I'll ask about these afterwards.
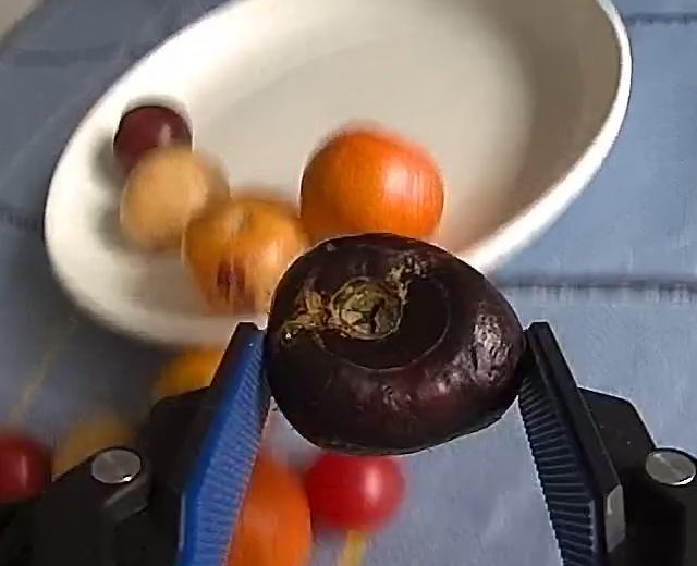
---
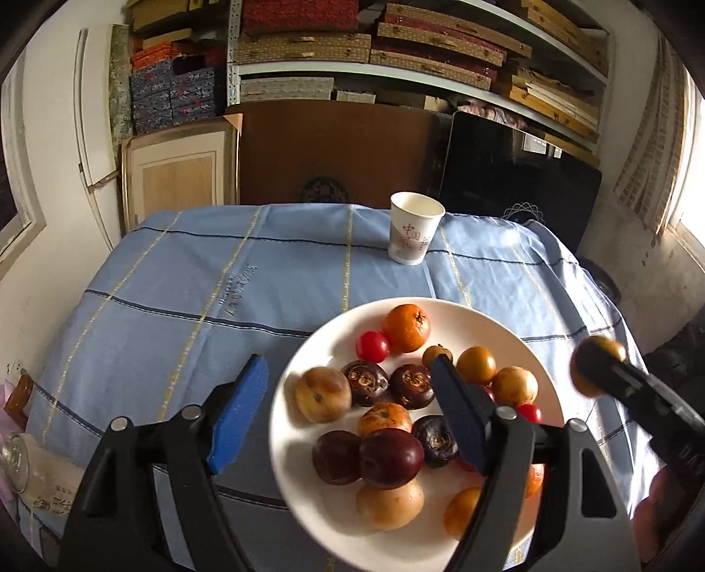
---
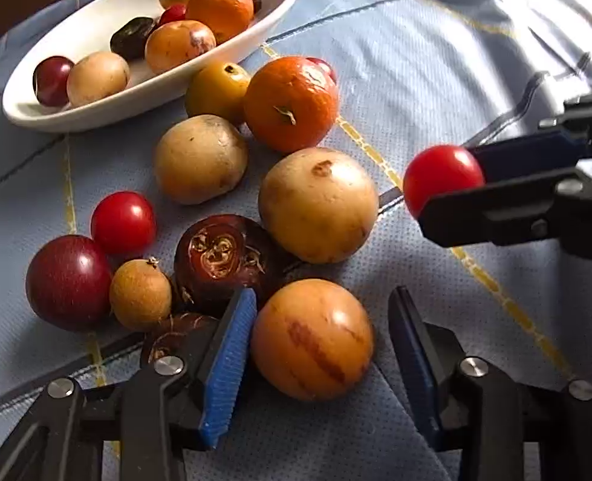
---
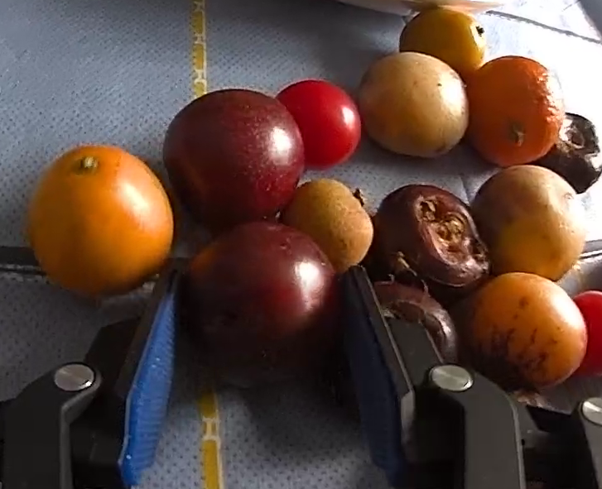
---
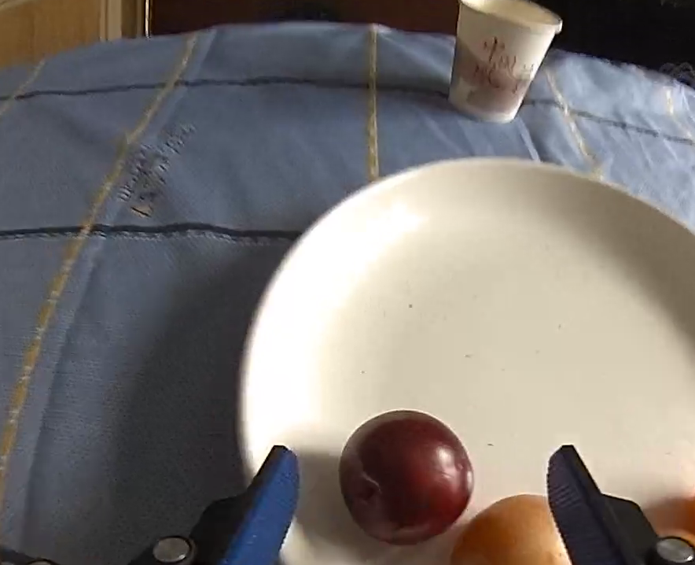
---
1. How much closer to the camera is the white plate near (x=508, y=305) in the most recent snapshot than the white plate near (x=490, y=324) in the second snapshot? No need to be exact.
2 inches
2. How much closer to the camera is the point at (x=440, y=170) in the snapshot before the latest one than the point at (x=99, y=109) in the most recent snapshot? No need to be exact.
5 inches
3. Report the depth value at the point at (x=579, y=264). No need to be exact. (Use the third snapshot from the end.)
around 5 inches
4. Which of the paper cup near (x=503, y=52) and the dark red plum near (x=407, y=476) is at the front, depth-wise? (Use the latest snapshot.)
the dark red plum
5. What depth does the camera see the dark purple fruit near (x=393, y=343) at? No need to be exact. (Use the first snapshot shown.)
around 5 inches
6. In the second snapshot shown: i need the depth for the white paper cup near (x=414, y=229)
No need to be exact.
around 13 inches
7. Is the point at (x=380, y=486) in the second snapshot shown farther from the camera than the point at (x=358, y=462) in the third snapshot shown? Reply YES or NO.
YES
